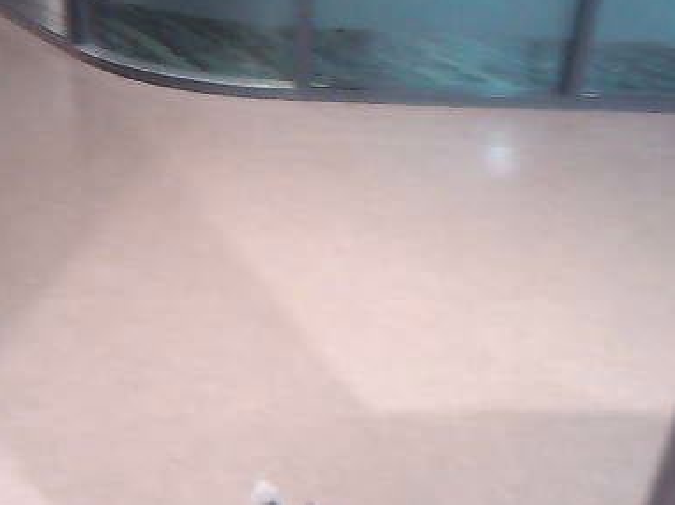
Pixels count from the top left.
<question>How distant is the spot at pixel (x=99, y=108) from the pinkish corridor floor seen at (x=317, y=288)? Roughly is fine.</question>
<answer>It comes to 1.1 m.</answer>
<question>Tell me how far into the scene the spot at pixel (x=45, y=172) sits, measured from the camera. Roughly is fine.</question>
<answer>Roughly 2.1 m.</answer>
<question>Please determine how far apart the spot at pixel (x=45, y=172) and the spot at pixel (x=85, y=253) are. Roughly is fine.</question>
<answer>I get 0.4 m.</answer>
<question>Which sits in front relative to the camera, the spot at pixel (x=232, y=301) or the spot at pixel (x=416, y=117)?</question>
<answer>The spot at pixel (x=232, y=301) is closer.</answer>
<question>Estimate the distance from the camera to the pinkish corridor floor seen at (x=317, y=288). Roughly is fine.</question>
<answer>1.7 m or so.</answer>
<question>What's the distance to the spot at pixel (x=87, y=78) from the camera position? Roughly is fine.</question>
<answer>2.7 m.</answer>
